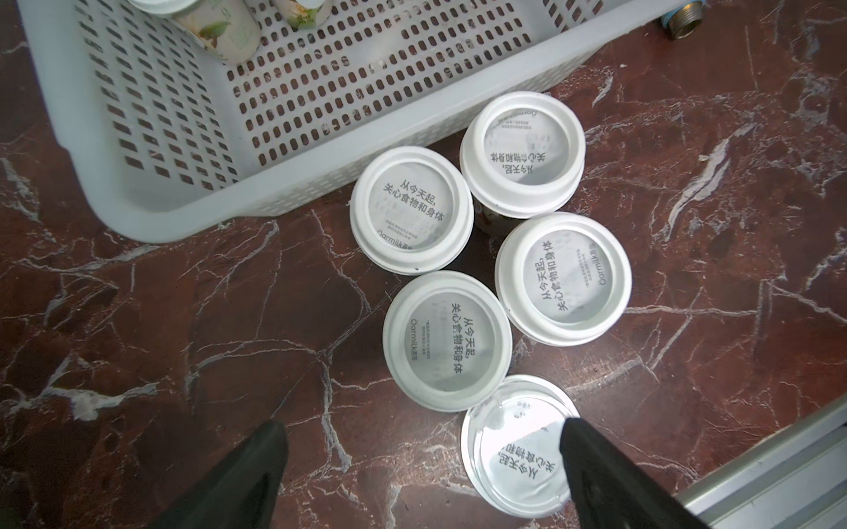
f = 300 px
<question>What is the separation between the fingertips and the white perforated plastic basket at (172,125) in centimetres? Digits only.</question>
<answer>23.9</answer>
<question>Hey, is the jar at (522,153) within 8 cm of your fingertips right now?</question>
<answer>Nope.</answer>
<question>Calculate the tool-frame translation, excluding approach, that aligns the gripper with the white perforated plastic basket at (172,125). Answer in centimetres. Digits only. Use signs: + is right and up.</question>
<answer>(-16.7, 7.5)</answer>
